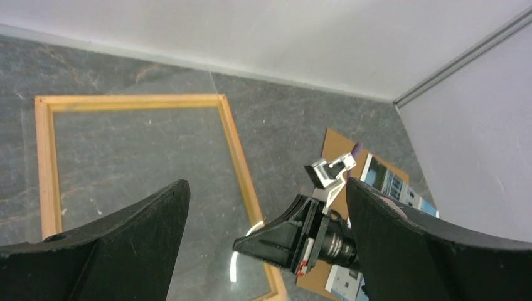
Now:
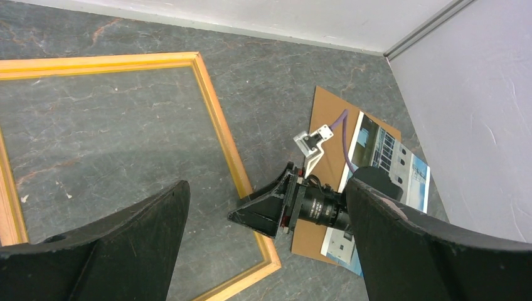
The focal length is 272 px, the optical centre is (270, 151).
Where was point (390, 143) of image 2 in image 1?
[398, 186]
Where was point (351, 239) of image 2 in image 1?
[356, 277]
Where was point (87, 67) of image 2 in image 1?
[128, 102]
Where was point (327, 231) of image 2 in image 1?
[333, 267]
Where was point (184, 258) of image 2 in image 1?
[194, 280]
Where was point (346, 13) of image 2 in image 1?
[357, 65]
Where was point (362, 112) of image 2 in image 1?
[371, 154]
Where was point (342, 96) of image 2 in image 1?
[352, 139]
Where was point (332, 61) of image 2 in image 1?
[343, 106]
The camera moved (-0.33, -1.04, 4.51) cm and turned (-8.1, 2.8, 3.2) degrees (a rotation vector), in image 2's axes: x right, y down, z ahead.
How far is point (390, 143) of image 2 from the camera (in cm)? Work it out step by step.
In image 1: (398, 186)
Lens distortion: small
Corrected for the turn = (398, 186) rotated by (8.1, -2.8, -3.2) degrees = (382, 140)
Parallax in x = 382 − 390 = -8 px, too small to triangulate
Estimated depth ≈ 74.2 cm
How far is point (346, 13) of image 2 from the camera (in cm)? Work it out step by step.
In image 1: (357, 65)
Lens distortion: small
Corrected for the turn = (357, 65) rotated by (8.1, -2.8, -3.2) degrees = (341, 17)
Parallax in x = 341 − 346 = -5 px, too small to triangulate
Estimated depth ≈ 68.5 cm
